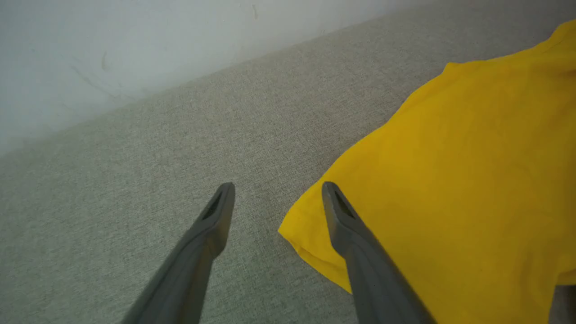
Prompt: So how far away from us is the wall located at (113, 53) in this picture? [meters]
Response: In camera coordinates, the wall located at (113, 53) has a depth of 0.296 m.

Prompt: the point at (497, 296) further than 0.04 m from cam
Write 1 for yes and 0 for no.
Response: 1

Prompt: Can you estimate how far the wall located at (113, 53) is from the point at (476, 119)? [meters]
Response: distance from the point at (476, 119) to the wall located at (113, 53) is roughly 0.415 m

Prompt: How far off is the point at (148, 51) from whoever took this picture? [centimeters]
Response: The camera is separated from the point at (148, 51) by 31.2 cm.

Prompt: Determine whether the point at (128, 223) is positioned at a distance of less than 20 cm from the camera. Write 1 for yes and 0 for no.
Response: 1

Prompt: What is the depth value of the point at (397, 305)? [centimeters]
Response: The point at (397, 305) is at a depth of 5.3 cm.

